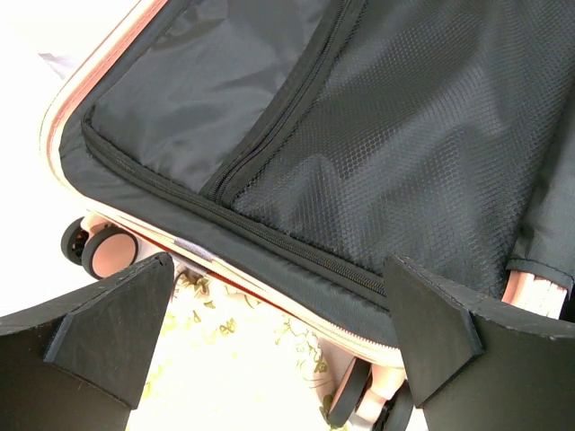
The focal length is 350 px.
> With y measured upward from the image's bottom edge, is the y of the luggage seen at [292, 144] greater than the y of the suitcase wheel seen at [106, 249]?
yes
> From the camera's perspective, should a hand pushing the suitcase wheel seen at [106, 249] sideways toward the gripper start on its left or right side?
left
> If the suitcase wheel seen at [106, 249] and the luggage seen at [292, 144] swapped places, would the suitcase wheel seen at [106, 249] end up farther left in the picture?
no
